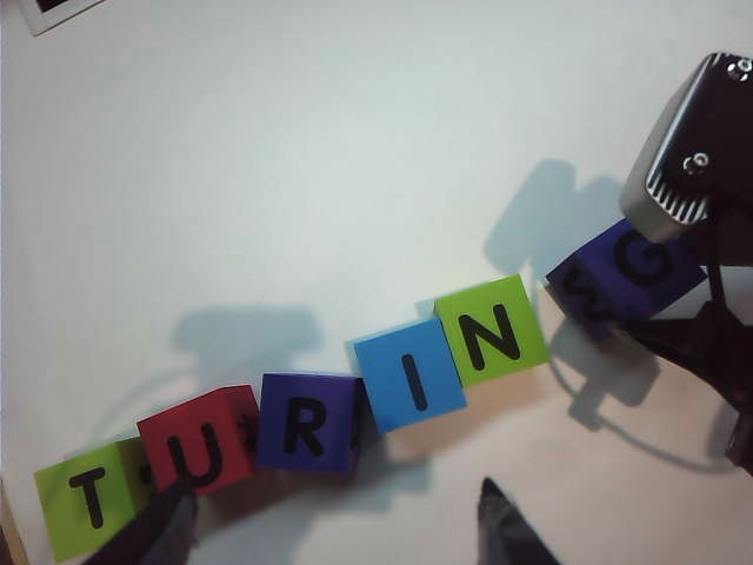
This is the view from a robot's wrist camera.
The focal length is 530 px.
Prompt: Would you mind estimating how wide the purple block @ [310, 417] is (cm)?
Response: 5.3 cm

Prompt: How wide is the red block @ [202, 436], so I know how far to open the claw (cm)?
Response: 5.8 cm

Prompt: What's the depth of the purple block @ [310, 417] in this frame (cm)?
Response: 28.9 cm

